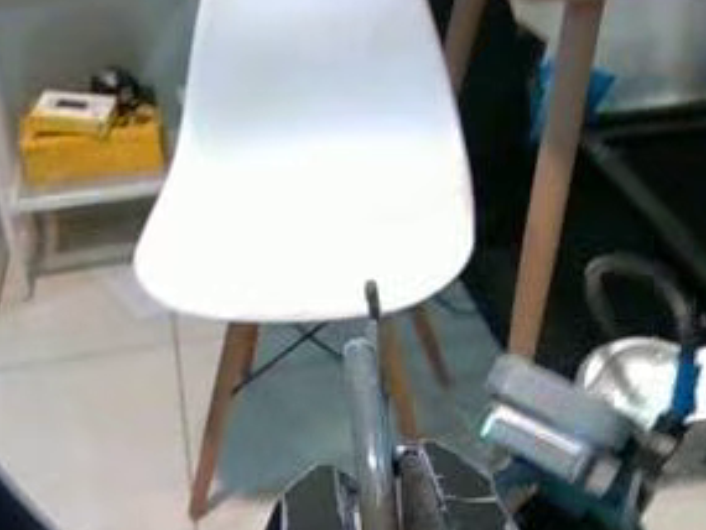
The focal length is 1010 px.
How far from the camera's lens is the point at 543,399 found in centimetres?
35.0

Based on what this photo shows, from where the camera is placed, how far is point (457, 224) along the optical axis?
121.9 centimetres

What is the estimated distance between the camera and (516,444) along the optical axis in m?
0.35

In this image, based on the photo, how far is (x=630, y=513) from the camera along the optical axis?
14.07 inches

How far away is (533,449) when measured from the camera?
34.7cm

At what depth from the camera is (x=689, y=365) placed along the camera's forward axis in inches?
14.82

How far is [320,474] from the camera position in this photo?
0.10 metres

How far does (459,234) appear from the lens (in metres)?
1.21

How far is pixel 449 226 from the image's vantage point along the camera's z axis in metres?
1.22
